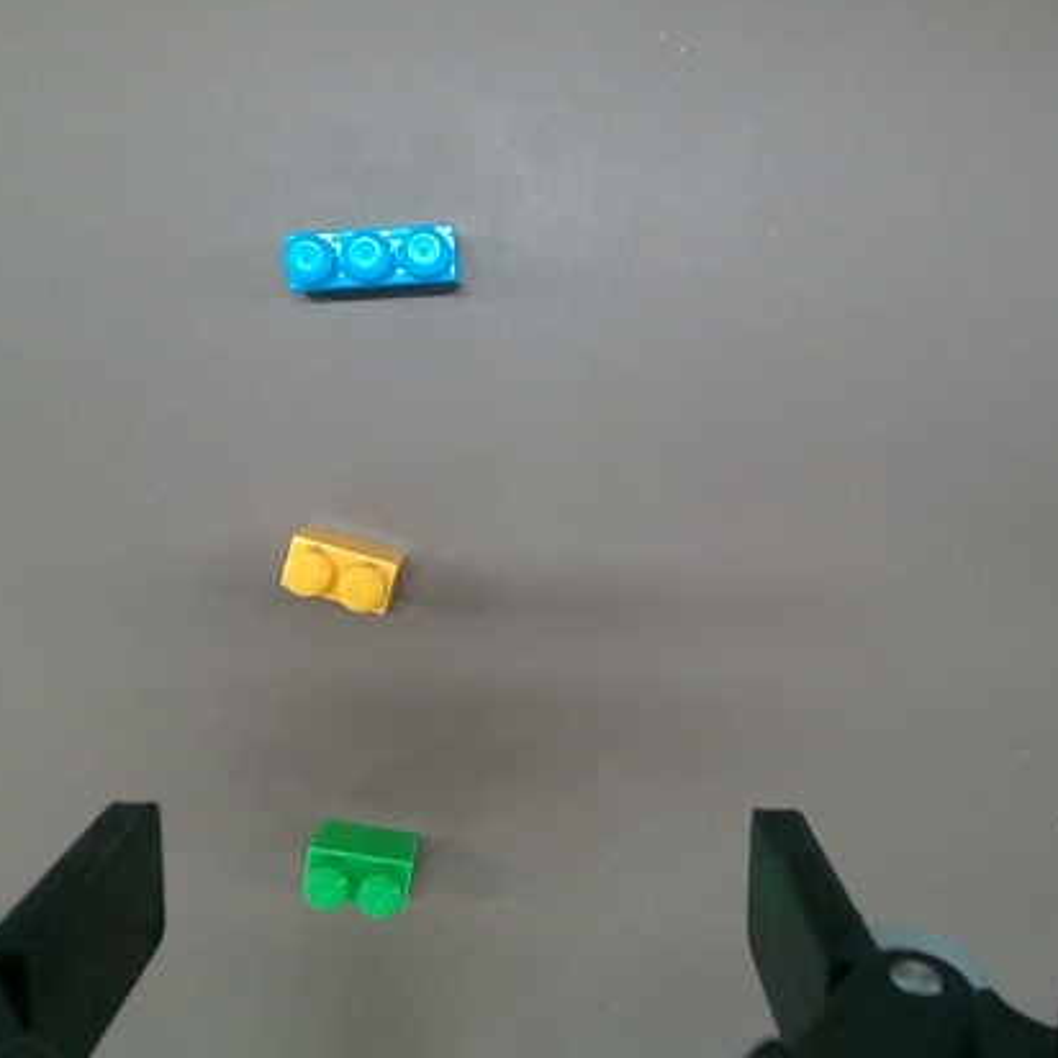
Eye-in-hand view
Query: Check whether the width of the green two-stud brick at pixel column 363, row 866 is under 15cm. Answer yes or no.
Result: Yes.
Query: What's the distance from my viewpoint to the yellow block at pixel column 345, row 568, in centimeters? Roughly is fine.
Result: About 57cm.
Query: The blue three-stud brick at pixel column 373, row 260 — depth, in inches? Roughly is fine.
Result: About 21in.
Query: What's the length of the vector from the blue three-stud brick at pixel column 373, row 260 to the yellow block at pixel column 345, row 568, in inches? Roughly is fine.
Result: About 7in.
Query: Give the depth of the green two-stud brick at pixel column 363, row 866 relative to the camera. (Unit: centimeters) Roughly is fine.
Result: About 59cm.
